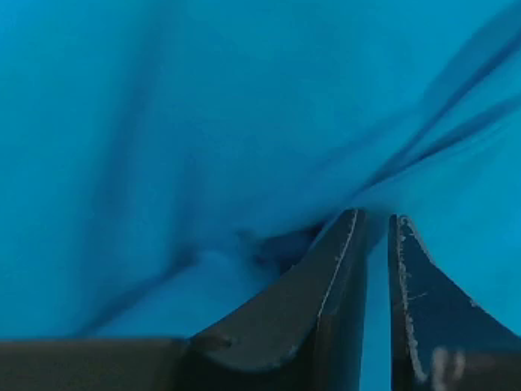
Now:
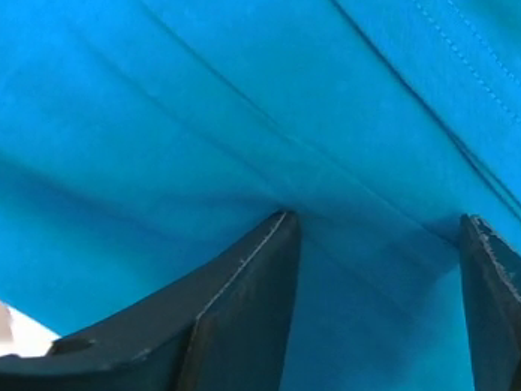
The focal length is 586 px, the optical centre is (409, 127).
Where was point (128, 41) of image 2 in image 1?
out of view
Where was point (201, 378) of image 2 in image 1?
on the gripper
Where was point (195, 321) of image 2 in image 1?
on the gripper
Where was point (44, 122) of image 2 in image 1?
out of view
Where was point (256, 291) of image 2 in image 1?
on the gripper
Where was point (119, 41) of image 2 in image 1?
out of view
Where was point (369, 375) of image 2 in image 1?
out of view
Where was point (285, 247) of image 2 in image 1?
on the gripper
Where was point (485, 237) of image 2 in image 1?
on the gripper
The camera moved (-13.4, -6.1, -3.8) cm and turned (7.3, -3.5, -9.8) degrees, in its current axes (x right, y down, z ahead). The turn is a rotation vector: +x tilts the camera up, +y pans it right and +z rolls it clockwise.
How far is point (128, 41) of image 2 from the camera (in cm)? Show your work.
Same point in image 1: out of view, so can't triangulate
Estimated depth ≈ 13.6 cm
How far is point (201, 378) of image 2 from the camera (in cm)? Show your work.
Same point in image 1: it moves with the camera, so can't triangulate
Estimated depth ≈ 7.7 cm
